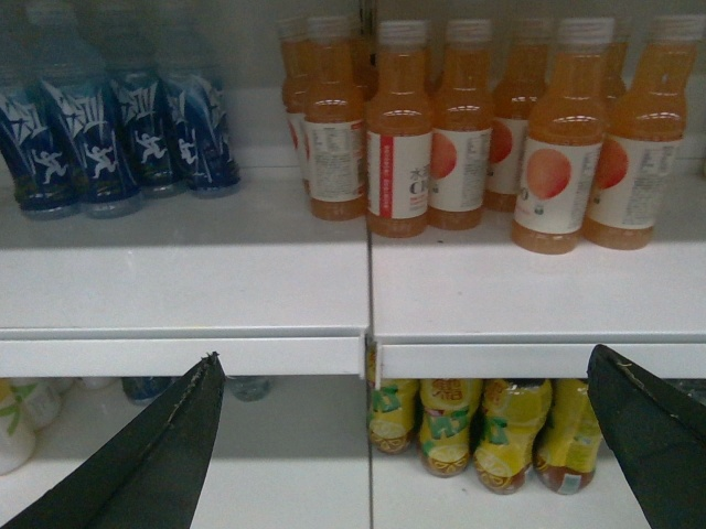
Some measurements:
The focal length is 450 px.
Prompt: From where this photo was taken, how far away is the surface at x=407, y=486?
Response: I'd estimate 536 millimeters.

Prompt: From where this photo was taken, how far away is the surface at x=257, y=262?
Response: I'd estimate 412 millimeters.

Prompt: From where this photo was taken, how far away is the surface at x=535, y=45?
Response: I'd estimate 437 millimeters.

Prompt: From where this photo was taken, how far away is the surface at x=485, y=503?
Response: I'd estimate 515 millimeters.

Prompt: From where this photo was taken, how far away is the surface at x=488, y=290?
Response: I'd estimate 376 millimeters.

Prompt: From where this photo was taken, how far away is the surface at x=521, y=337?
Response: I'd estimate 328 millimeters.

